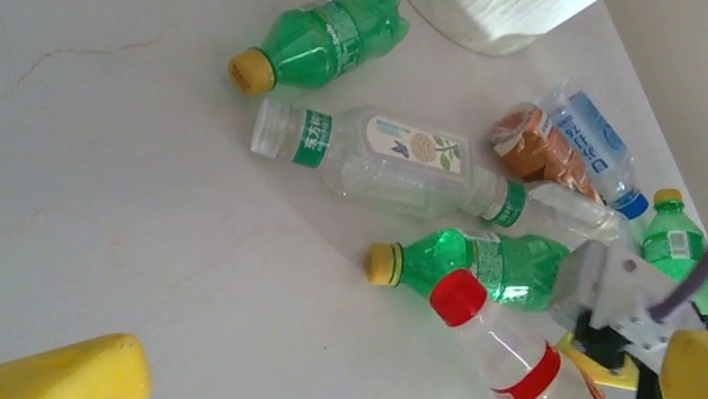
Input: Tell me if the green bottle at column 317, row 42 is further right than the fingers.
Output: no
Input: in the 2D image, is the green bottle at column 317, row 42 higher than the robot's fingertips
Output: yes
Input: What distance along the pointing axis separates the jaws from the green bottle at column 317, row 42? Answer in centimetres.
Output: 30.2 cm
